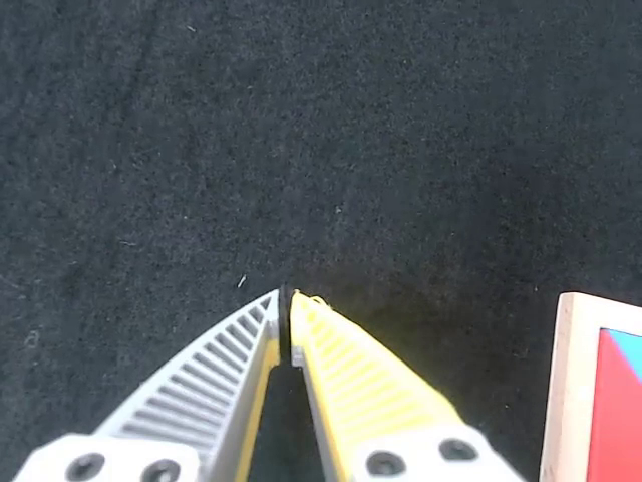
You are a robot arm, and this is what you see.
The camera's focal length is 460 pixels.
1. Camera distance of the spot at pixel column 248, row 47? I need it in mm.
It's 171 mm away.
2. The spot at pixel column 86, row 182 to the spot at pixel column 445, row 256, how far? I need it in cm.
Around 12.6 cm.
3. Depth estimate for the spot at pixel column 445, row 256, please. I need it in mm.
163 mm from the camera.
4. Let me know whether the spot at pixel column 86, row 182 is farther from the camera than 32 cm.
no
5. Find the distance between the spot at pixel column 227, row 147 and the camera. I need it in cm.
Around 16.2 cm.
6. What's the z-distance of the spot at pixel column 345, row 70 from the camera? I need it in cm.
Depth: 17.4 cm.
